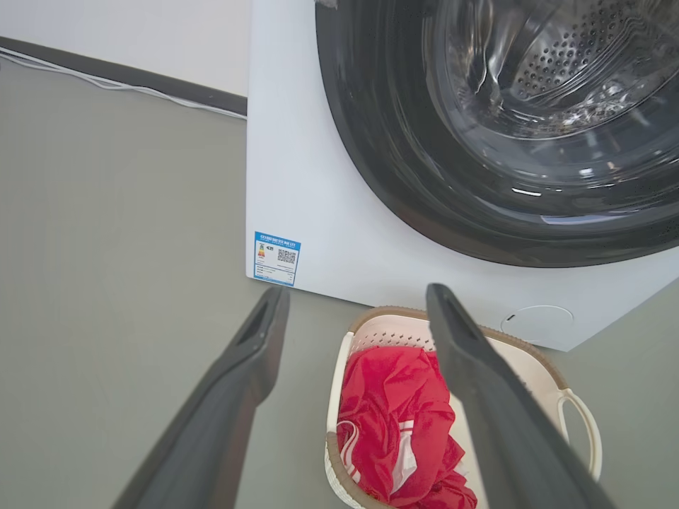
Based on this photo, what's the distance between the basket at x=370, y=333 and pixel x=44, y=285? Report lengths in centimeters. 49.2cm
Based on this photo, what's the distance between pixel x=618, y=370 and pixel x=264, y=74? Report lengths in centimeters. 88.6cm
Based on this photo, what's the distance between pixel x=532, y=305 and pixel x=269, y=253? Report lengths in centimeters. 42.7cm
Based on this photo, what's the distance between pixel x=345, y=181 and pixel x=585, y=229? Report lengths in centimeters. 30.0cm
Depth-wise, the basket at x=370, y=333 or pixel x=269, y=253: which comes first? The basket at x=370, y=333
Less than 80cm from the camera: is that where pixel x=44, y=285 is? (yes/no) Yes
